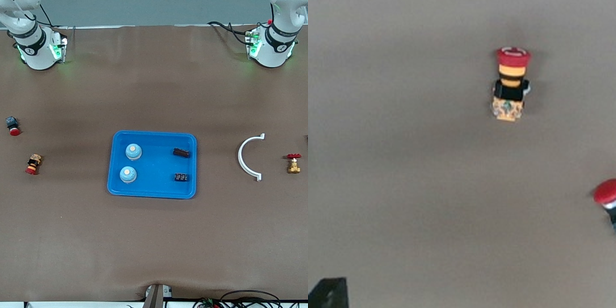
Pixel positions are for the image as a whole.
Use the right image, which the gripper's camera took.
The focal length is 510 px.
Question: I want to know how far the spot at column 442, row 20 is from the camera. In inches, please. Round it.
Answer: It's 22 in away.

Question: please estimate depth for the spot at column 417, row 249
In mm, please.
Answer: The spot at column 417, row 249 sits about 677 mm away.

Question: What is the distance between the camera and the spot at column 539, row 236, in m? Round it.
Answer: Estimated at 0.64 m.

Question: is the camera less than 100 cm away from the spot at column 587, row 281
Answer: yes

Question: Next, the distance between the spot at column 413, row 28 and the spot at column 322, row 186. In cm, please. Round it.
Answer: It's about 24 cm.

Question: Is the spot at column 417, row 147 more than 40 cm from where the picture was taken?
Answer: yes

